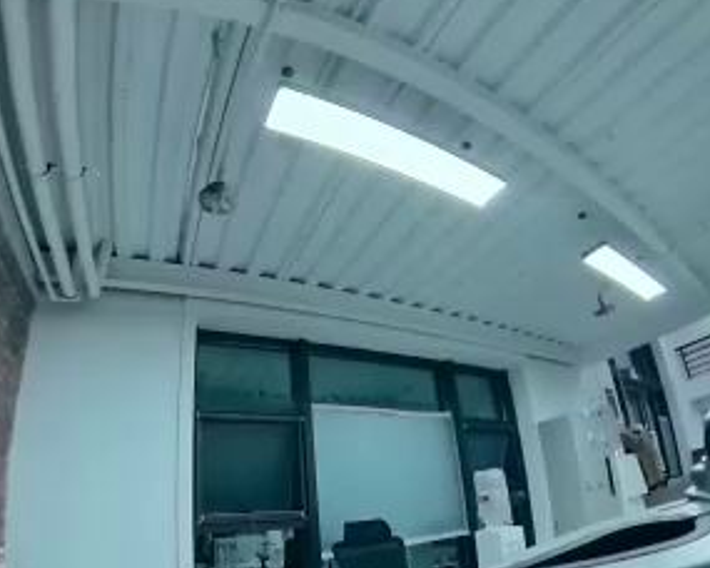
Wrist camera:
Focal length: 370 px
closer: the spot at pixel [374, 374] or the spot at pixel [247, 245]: The spot at pixel [247, 245].
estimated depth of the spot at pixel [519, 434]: 3.91 metres.
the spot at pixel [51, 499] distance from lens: 1.49 metres.
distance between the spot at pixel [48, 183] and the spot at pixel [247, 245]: 1.41 metres.
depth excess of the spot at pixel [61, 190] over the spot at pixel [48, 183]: 0.40 metres.
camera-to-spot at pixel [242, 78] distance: 1.76 metres.
